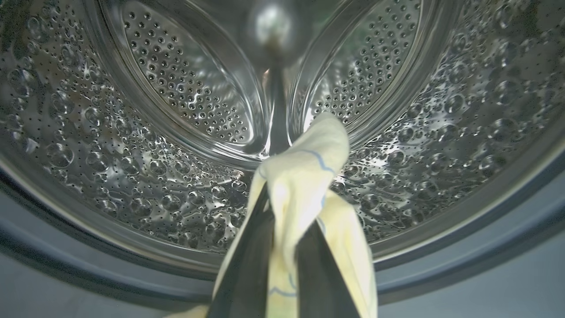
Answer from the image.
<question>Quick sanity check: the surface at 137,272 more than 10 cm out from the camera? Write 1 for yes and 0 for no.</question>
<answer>1</answer>
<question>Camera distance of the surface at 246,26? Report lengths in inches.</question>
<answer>The camera is 11.3 in from the surface at 246,26.</answer>
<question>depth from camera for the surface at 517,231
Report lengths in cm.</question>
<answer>13.0 cm or so.</answer>
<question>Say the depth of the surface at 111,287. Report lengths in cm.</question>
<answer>About 12.7 cm from the camera.</answer>
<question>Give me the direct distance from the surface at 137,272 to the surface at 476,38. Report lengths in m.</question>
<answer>Looks like 0.441 m.</answer>
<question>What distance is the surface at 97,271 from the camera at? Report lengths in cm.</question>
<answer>Maybe 12.7 cm.</answer>
